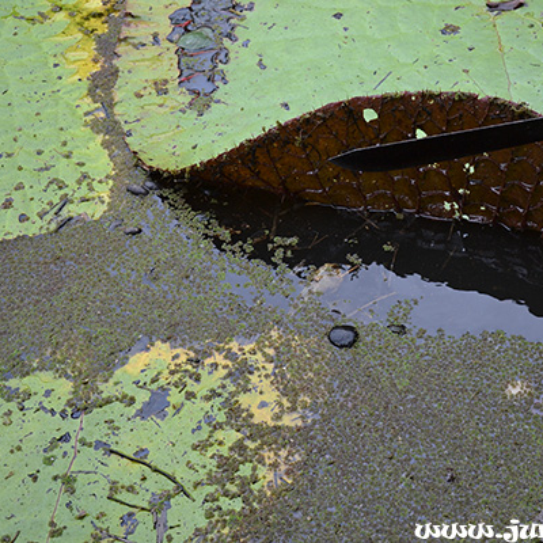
how long the small twig on water at (154,470) in real life
Measure in centimeters. Digits only. 12.0
Find the depth of the small twig on water at (154,470). Measure in centimeters. Digits only. 105.8
